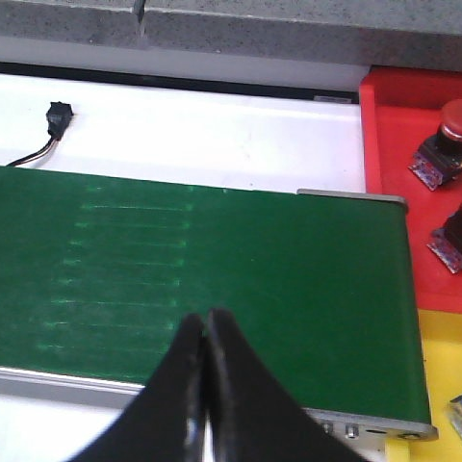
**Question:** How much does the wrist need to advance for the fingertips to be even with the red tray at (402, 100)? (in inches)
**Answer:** 15.1 inches

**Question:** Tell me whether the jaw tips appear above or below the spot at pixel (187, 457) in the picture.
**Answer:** above

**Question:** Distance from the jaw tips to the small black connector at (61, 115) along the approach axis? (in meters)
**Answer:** 0.378 meters

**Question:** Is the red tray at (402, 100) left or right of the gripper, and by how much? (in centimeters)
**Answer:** 19.1 centimeters right

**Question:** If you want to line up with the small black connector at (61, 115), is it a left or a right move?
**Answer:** left

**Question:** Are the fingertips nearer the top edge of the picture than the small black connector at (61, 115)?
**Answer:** no

